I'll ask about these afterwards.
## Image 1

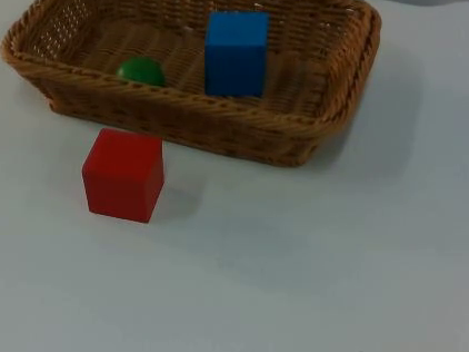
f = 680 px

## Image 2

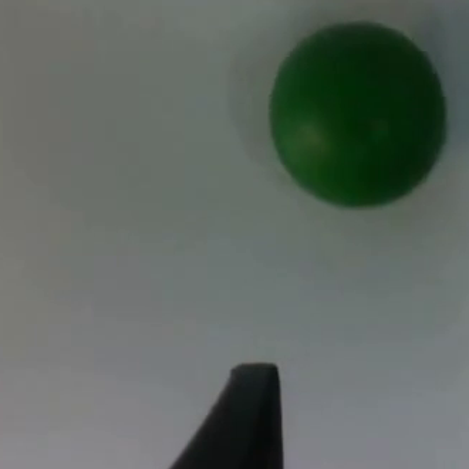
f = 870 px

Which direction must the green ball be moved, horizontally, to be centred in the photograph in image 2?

left

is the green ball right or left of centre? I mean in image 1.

left

